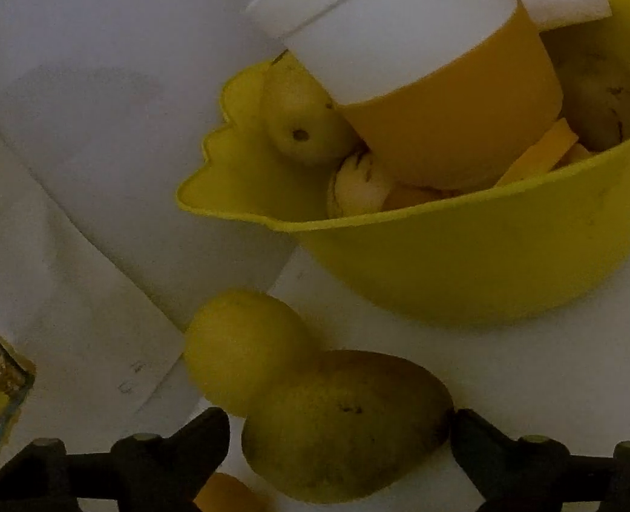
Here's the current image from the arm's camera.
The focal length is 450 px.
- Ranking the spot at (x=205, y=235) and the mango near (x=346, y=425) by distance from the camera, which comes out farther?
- The spot at (x=205, y=235), I'd say.
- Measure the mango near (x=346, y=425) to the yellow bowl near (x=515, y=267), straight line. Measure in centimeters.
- Straight line: 6.8 cm.
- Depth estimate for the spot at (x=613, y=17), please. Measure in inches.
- The camera is 5.8 in from the spot at (x=613, y=17).
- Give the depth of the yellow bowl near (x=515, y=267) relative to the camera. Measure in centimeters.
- It's roughly 12.1 cm from the lens.
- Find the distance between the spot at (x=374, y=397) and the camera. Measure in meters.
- About 0.131 m.
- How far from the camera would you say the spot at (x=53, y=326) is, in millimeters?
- Around 167 mm.
